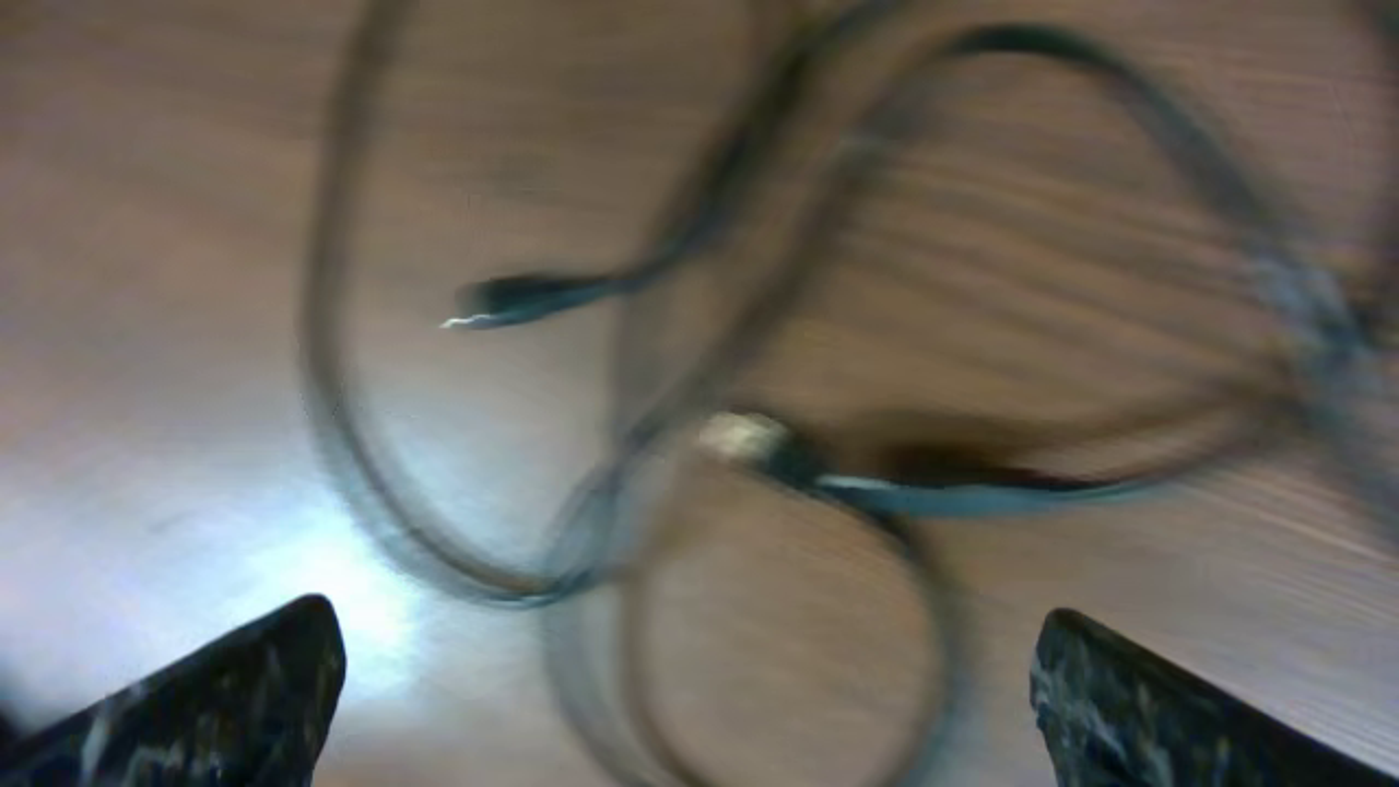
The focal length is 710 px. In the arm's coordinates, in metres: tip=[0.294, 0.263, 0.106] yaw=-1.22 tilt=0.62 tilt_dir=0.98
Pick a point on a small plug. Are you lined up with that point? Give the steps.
Small plug: at (503, 302)
Going straight down, the gripper lands at: (854, 536)
Error right in the image ≈ -0.122 m
Error up in the image ≈ 0.076 m
Image right, in the arm's axes = (cos(yaw), sin(yaw)) = (cos(-1.22), sin(-1.22)) = (0.344, -0.939)
Image up, in the arm's axes = (-sin(yaw), cos(yaw)) = (0.939, 0.344)
Move = error right × image right + error up × image up = -0.122 × (0.344, -0.939) + 0.076 × (0.939, 0.344) = (0.029, 0.141) m
New position = tip + move = (0.294, 0.263) + (0.029, 0.141) = (0.323, 0.404) m
Length of the move = √(0.029² + 0.141²) = 0.144 m
Lined up (within 0.02 m)? 0.144 ≥ 0.02, so no
